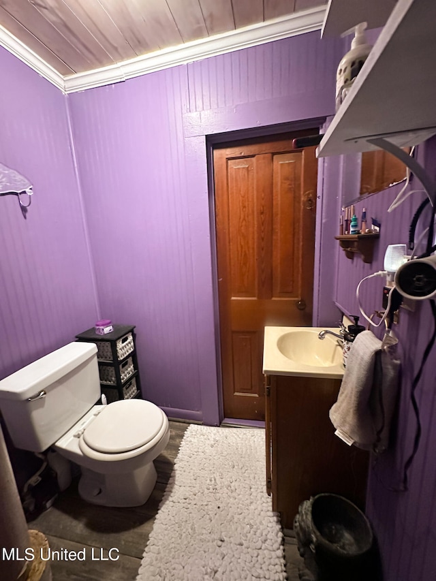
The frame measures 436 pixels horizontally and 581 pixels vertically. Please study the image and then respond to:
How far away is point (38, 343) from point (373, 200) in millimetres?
1849

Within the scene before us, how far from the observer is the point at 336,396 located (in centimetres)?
101

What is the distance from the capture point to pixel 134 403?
140 cm

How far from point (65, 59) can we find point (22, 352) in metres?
1.72

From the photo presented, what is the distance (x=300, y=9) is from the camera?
1.18 m

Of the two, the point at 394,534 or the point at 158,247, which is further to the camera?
the point at 158,247

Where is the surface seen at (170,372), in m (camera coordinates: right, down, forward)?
(-0.36, 0.63, 1.83)

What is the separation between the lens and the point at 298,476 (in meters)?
1.11

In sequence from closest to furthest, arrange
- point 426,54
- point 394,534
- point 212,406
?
point 426,54
point 394,534
point 212,406

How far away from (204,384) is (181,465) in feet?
1.63

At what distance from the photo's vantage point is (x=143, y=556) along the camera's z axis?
41.8 inches

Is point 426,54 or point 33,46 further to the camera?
point 33,46

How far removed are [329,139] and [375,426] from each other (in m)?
0.88

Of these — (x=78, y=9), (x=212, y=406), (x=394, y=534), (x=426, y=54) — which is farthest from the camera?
(x=212, y=406)

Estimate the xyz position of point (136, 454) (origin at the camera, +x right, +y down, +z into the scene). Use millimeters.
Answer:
(-376, 758, 1098)

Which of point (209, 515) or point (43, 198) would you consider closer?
point (209, 515)

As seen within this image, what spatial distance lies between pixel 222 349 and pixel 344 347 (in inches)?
36.3

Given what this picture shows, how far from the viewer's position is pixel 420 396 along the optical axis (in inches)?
25.1

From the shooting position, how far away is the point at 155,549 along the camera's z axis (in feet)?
3.54

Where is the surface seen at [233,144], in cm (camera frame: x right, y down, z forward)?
(10, -93, 152)

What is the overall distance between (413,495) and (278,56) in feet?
6.45

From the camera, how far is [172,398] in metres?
1.87

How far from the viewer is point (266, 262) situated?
1.60 metres
